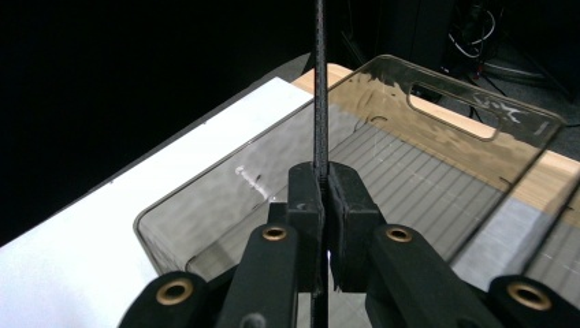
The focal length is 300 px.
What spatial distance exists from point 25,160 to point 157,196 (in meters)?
0.61

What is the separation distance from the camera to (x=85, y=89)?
728mm

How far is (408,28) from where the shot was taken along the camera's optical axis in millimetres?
1163

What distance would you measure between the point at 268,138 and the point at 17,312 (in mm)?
253

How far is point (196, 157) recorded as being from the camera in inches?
13.18

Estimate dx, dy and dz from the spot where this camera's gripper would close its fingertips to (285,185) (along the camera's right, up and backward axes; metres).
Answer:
(-0.013, -0.014, -0.177)

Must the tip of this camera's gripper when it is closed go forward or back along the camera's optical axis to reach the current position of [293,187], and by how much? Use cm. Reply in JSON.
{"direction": "back", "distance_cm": 2.7}

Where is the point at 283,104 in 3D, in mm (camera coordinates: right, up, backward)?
(-8, 75, -376)

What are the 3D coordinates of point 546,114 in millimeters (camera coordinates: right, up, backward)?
(178, 35, -205)

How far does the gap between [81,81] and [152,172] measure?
22.14 inches

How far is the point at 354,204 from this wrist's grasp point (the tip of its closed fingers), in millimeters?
39

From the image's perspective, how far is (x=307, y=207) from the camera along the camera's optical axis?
0.07m

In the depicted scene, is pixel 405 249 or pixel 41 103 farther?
pixel 41 103

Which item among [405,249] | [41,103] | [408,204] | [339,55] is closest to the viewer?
[405,249]

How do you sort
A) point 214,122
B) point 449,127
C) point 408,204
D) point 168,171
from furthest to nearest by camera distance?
point 214,122 > point 168,171 > point 449,127 > point 408,204

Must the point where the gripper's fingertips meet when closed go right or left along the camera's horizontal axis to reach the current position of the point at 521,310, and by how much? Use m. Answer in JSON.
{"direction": "right", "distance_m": 0.031}

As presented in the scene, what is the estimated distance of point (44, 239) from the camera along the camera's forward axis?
0.948 feet

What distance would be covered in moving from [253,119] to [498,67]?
4.759ft

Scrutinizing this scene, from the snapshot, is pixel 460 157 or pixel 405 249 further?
pixel 460 157

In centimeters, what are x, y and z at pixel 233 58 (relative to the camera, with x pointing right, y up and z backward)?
(-19.9, 37.2, -104.2)

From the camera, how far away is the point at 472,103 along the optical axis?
0.24m

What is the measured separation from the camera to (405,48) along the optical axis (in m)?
1.23

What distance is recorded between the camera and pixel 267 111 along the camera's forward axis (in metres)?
0.37

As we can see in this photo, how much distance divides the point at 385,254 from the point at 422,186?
22.8 cm

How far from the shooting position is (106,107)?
780 mm

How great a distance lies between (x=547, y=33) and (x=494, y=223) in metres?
1.42

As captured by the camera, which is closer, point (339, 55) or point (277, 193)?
point (277, 193)
